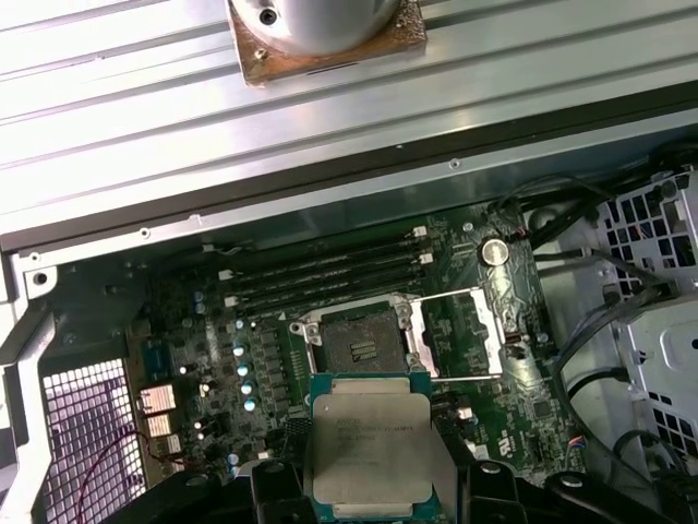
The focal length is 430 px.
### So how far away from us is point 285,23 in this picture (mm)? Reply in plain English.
Point 285,23 lies at roughly 331 mm from the camera.

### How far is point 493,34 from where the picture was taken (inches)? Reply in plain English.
Relative to the camera, point 493,34 sits at a depth of 14.0 in.

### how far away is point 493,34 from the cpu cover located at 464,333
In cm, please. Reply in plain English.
A straight line from the cpu cover located at 464,333 to point 493,34 would be 24.6 cm long.

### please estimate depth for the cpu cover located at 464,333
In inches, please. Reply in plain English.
From where the picture was taken, the cpu cover located at 464,333 is about 12.9 in away.

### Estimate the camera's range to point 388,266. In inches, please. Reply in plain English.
From the lens, point 388,266 is about 13.0 in away.

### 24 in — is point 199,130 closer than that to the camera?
yes

